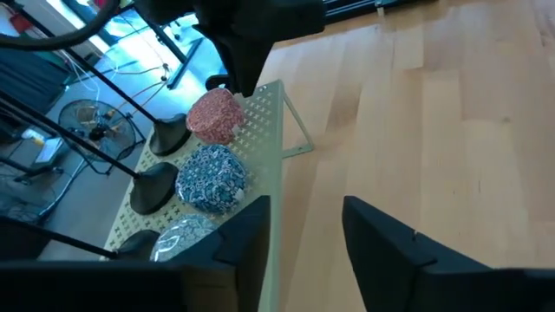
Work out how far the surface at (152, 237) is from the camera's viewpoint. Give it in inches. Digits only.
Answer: 11
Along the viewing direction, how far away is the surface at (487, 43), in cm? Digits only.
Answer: 42
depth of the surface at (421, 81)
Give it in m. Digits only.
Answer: 0.43
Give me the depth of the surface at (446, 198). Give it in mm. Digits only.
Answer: 321
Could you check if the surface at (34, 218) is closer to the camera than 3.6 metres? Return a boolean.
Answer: true
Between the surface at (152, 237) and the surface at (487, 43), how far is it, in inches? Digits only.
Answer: 21
